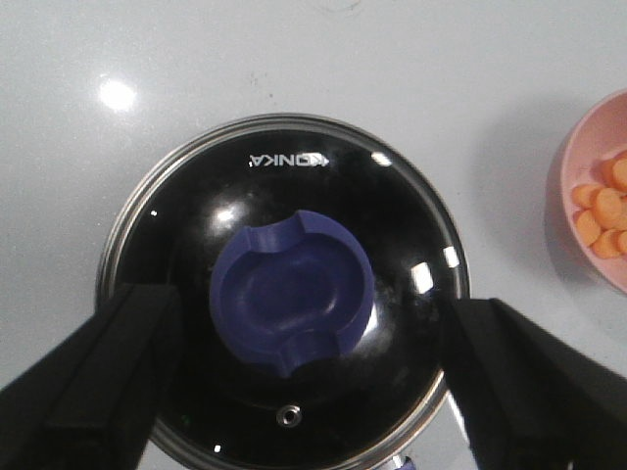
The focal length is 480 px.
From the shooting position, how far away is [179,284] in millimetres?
223

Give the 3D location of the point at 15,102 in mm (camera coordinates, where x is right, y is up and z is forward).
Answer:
(-197, 73, 319)

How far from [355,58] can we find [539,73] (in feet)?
0.439

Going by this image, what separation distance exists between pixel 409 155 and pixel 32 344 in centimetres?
27.0

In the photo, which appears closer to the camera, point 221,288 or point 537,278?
point 221,288

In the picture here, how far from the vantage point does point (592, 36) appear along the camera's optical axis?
35.7 centimetres

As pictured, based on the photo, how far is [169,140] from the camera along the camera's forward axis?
322mm

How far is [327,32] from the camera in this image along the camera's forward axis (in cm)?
34.3

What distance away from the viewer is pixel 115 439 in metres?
0.072

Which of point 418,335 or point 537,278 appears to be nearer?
point 418,335

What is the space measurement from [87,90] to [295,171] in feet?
0.601

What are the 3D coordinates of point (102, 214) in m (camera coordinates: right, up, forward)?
(-0.136, -0.001, 0.311)

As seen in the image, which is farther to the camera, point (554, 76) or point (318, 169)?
point (554, 76)

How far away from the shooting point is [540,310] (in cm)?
32.2

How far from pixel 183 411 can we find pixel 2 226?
185mm

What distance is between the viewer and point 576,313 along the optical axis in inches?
12.71

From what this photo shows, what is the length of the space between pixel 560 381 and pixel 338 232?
0.114 metres

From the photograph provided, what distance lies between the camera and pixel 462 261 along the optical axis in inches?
9.16

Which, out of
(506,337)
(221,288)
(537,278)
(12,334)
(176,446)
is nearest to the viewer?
(506,337)

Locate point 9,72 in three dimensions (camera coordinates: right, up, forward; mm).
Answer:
(-203, 93, 322)

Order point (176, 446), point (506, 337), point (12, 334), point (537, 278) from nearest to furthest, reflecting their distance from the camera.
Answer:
point (506, 337)
point (176, 446)
point (12, 334)
point (537, 278)

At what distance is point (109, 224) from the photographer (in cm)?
31.1

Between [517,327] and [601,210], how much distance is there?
268 mm
